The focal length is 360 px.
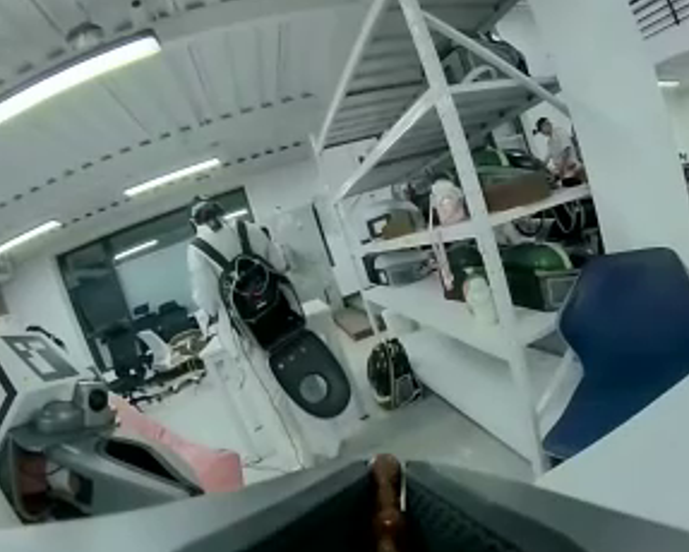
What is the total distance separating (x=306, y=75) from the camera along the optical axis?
357.9 centimetres

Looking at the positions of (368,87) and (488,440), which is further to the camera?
(368,87)

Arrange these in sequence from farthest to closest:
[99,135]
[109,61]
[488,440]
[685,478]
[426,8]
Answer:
[99,135]
[109,61]
[488,440]
[426,8]
[685,478]

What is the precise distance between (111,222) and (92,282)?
36.67 inches

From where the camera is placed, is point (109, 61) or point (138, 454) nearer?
point (138, 454)

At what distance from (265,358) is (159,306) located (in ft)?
13.78

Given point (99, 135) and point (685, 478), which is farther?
point (99, 135)

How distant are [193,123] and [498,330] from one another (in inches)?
154.30

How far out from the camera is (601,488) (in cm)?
39.6

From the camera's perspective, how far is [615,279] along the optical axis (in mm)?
909

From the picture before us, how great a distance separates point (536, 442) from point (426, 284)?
1.43 meters

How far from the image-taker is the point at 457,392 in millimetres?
1758

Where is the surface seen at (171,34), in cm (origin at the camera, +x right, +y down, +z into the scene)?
(-116.7, -157.0, 209.0)

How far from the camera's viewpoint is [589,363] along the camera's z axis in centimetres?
98.2

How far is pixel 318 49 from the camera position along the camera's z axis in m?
3.12

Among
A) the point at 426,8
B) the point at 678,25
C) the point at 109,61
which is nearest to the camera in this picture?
the point at 426,8

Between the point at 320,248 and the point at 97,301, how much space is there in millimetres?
3493

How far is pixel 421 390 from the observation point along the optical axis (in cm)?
221.3

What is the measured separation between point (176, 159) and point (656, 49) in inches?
306.75

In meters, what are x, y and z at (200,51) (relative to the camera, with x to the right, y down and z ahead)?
(-1.187, -1.784, 2.632)

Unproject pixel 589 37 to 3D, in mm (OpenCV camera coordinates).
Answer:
(735, -766, 868)

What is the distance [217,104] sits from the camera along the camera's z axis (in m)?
3.60

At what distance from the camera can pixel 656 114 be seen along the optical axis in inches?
33.56
